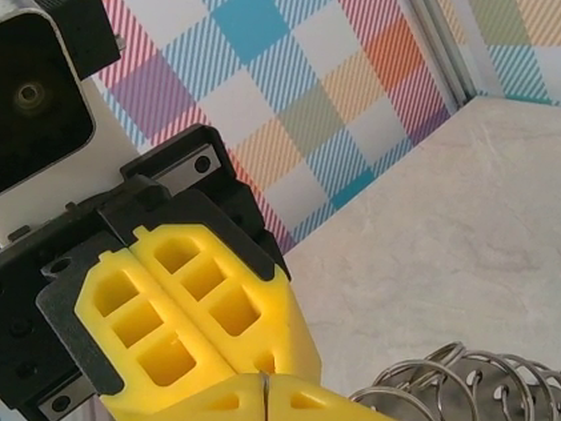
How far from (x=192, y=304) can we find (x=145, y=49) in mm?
638

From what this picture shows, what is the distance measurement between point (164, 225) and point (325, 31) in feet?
2.33

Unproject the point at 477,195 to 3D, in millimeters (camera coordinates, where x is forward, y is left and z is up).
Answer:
(665, -246, 19)

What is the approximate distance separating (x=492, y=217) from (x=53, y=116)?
58.1cm

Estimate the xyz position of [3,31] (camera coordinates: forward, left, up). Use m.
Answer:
(0.106, 0.058, 0.038)

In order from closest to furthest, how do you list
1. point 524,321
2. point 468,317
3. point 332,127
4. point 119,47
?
1. point 119,47
2. point 524,321
3. point 468,317
4. point 332,127

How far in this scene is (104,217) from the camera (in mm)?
144

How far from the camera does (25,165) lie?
12.9 cm

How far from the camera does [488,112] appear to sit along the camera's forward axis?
0.80 metres

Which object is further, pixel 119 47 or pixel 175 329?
pixel 119 47

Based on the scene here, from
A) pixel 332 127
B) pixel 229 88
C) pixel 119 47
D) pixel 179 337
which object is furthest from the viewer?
pixel 332 127

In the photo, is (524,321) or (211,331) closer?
(211,331)

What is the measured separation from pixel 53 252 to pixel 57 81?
4.9cm

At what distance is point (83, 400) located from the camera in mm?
173

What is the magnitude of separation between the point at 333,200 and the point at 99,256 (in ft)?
2.48

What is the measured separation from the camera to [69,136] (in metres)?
0.13

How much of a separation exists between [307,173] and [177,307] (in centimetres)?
72.9

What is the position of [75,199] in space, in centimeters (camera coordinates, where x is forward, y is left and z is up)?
(15.7, 6.3, 0.3)

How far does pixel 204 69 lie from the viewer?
0.73 m

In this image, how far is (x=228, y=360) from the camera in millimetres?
113

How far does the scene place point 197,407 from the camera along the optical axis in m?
0.08

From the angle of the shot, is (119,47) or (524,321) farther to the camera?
(524,321)

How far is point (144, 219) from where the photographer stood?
5.58 inches
